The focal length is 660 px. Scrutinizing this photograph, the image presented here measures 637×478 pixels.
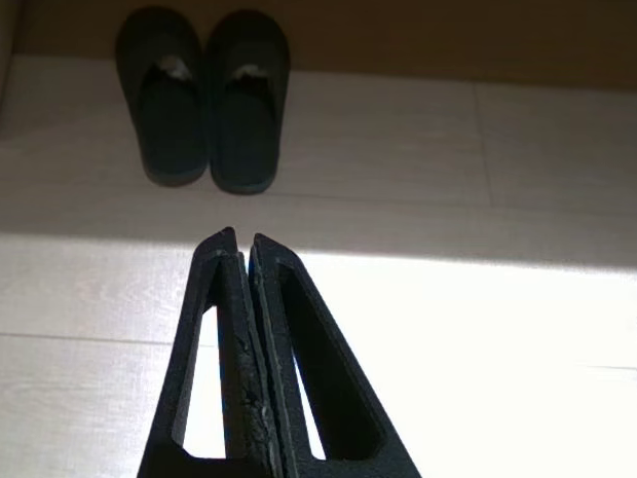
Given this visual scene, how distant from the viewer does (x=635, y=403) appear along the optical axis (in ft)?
2.489

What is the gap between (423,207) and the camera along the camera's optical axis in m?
0.827

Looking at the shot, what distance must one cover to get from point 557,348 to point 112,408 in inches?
18.95

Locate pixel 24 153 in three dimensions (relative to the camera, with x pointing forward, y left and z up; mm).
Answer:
(759, 354, 104)

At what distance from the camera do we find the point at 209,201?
77.6cm

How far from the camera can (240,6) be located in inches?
36.21

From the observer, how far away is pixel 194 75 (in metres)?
0.815

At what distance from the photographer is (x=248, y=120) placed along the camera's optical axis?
808mm

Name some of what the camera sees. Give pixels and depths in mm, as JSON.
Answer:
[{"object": "slippers", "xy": [244, 125], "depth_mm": 805}]

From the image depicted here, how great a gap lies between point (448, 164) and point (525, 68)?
0.653 feet

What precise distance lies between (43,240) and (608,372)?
0.633 meters

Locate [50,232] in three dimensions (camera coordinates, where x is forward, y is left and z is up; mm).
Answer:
(720, 305, 8)

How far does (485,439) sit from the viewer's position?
2.320ft

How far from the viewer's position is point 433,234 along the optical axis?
0.812 m

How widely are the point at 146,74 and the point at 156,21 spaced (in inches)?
3.54

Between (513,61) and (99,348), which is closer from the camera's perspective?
(99,348)
